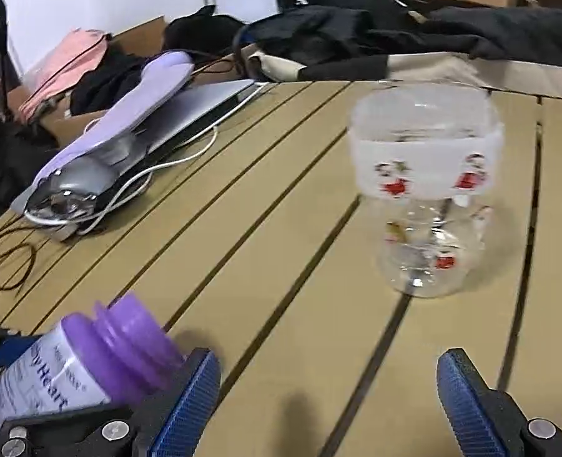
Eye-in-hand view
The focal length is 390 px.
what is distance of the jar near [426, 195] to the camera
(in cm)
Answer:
13.7
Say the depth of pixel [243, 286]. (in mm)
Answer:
226
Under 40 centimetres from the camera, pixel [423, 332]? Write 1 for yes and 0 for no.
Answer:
1
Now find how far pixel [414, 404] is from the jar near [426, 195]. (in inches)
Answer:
3.4
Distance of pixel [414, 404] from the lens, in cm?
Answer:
14.2
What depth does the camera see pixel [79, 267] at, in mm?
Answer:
295
